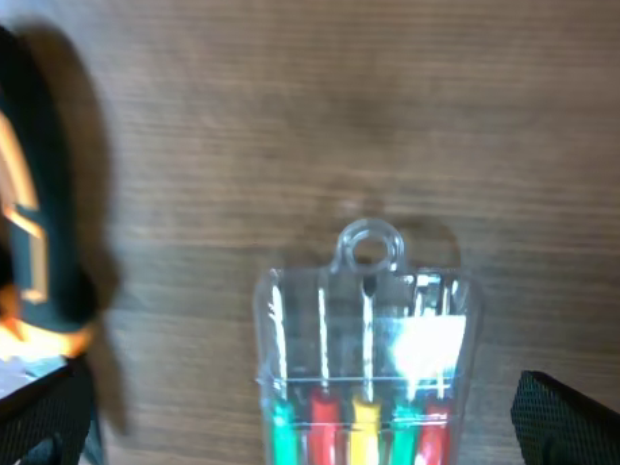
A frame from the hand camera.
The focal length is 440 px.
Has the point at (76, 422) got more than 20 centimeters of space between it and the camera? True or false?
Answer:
false
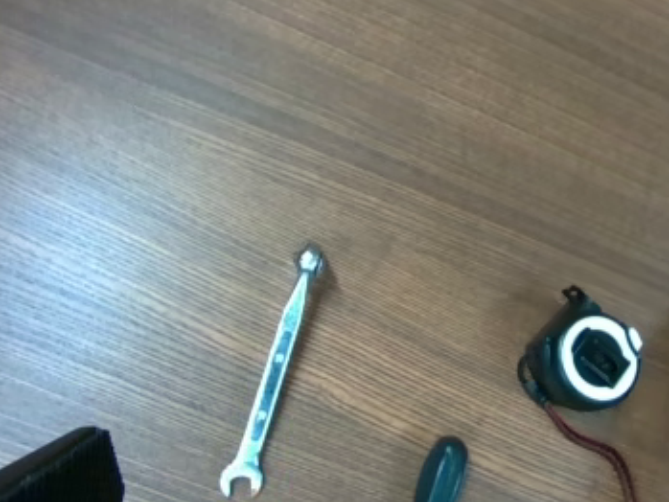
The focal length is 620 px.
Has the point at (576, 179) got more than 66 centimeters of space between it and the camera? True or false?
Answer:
false
